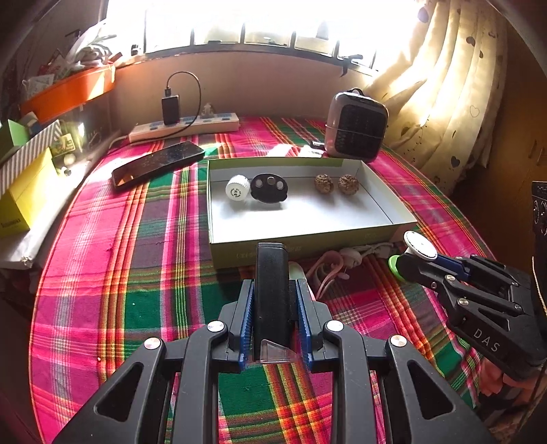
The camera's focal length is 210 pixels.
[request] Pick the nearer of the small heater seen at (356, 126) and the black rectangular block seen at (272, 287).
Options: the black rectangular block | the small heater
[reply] the black rectangular block
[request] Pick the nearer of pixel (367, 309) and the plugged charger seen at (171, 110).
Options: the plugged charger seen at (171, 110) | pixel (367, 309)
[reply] pixel (367, 309)
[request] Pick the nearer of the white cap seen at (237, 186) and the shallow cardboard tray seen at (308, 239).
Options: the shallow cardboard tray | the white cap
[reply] the shallow cardboard tray
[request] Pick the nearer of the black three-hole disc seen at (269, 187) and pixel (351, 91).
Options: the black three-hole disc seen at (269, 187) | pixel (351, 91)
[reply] the black three-hole disc seen at (269, 187)
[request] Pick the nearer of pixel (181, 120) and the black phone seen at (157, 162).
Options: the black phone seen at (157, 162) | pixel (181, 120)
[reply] the black phone seen at (157, 162)
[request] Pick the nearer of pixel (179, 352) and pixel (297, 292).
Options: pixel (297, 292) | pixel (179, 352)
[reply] pixel (179, 352)
